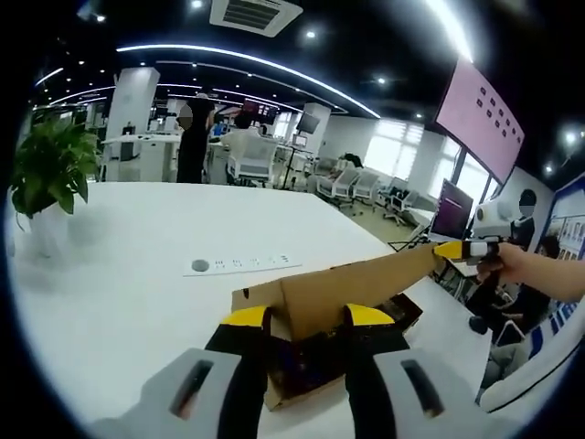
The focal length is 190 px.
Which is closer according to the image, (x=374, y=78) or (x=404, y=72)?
(x=404, y=72)

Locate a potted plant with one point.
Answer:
[50,169]

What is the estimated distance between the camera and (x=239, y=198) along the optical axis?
785 millimetres

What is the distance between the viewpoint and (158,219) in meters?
0.454

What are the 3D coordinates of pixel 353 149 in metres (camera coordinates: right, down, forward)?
(1.530, -2.266, 5.582)

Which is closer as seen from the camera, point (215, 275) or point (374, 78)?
point (215, 275)

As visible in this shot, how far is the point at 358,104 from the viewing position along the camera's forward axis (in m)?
4.293

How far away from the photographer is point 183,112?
5.900 feet

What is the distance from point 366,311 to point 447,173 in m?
4.921

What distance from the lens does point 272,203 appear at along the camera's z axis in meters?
0.838

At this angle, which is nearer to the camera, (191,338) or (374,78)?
(191,338)

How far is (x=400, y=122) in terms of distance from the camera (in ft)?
14.299

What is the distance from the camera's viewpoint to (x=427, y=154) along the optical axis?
3903mm

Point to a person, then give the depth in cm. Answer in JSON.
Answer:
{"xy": [194, 128], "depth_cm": 196.7}

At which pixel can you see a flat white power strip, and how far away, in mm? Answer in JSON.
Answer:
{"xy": [242, 265], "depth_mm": 417}

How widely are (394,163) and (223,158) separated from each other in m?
4.207

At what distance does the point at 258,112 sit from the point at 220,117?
3.455m

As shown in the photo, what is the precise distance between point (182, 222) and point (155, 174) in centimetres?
257.6

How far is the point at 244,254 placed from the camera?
0.457 meters

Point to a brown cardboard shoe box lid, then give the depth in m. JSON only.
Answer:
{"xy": [365, 279], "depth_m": 0.138}

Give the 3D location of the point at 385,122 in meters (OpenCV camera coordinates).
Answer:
(2.367, -2.923, 4.730)

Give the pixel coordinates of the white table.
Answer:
(119, 302)
